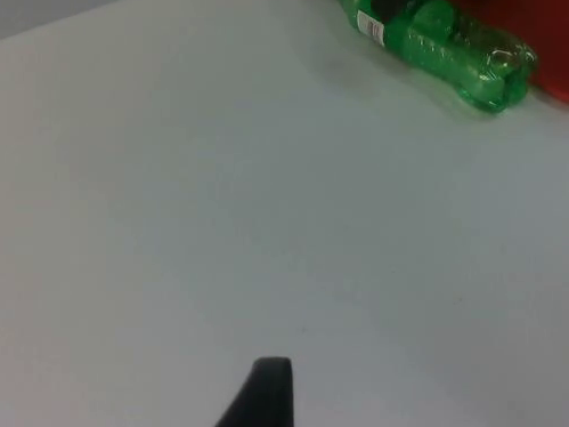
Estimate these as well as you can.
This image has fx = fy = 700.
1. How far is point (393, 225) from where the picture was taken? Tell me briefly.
Around 499 mm.
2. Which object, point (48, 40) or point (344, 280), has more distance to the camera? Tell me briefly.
Point (48, 40), it's more distant.
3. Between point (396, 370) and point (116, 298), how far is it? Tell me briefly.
About 196 mm.
